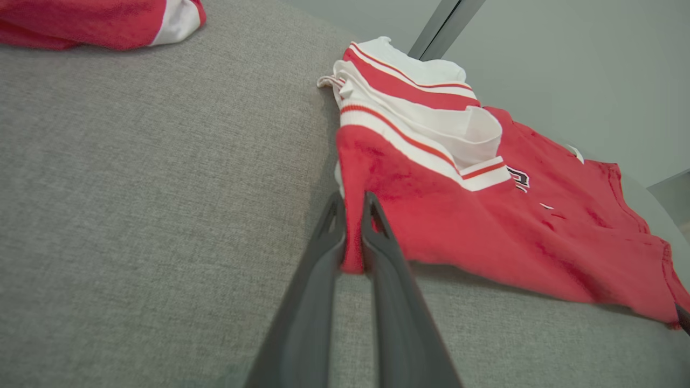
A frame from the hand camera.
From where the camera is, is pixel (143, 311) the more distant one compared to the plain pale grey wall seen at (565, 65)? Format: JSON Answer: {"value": false}
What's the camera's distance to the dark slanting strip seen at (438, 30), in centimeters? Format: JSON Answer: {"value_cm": 55.9}
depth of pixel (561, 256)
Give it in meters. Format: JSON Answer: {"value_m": 0.193}
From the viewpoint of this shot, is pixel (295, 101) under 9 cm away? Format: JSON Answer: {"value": false}
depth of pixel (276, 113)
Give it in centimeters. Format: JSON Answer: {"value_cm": 17.9}
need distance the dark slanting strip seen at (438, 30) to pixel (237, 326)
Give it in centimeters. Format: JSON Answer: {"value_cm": 64.5}
